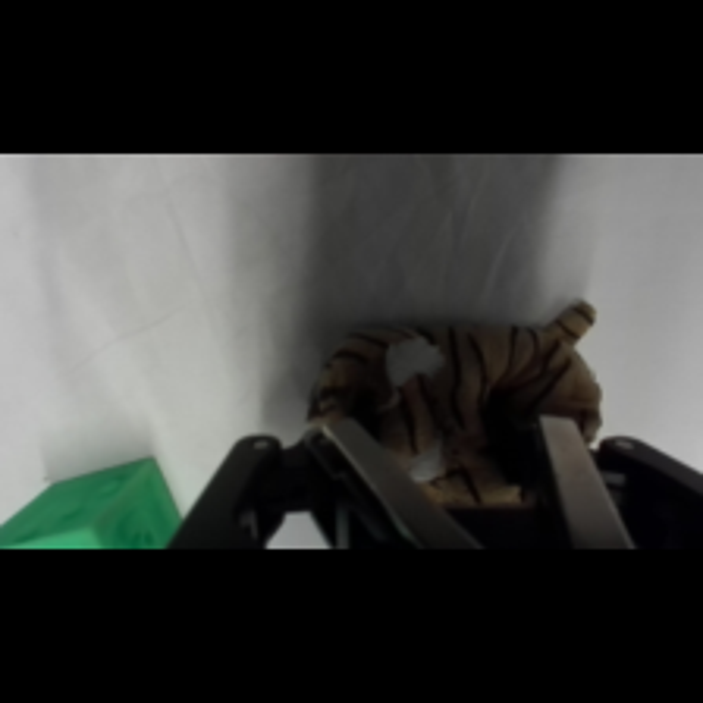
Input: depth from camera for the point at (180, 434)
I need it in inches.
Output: 7.3 inches
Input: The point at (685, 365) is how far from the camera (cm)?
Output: 18.7 centimeters
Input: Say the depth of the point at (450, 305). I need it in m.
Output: 0.176 meters
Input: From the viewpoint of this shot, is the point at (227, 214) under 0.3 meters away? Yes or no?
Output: Yes
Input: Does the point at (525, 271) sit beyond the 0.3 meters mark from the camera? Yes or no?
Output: No
